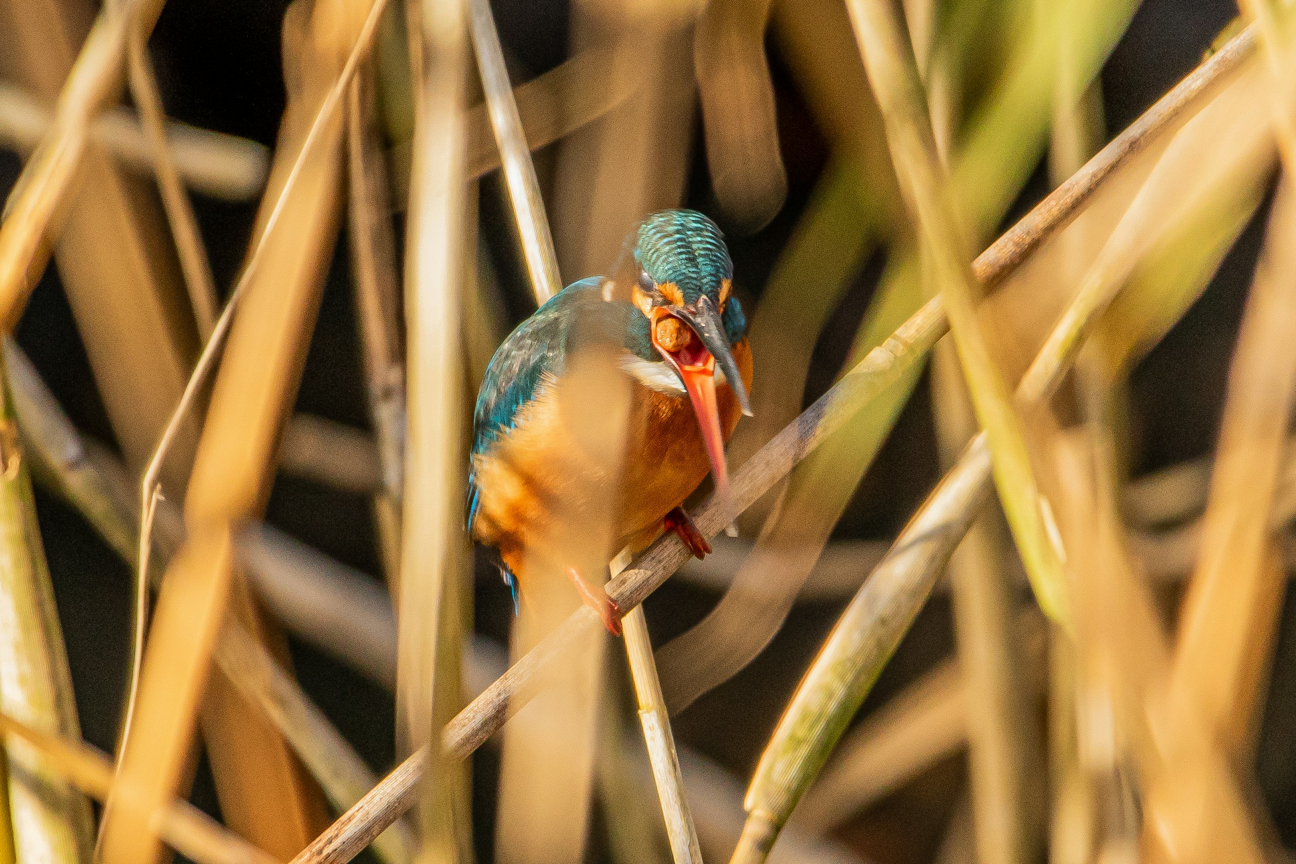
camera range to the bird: 217 millimetres
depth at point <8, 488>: 148 millimetres
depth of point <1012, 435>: 132 millimetres
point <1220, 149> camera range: 160 millimetres
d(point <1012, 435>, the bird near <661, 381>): 96 millimetres
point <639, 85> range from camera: 166 millimetres
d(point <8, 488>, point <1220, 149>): 188 millimetres
